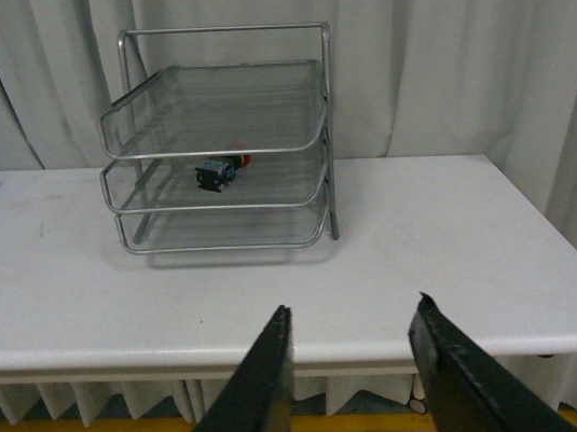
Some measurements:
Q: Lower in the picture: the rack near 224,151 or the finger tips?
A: the finger tips
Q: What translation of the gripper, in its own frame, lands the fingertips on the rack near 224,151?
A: 3.6 in to the left, 4.3 in down, 14.8 in forward
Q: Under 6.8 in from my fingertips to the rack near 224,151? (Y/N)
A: N
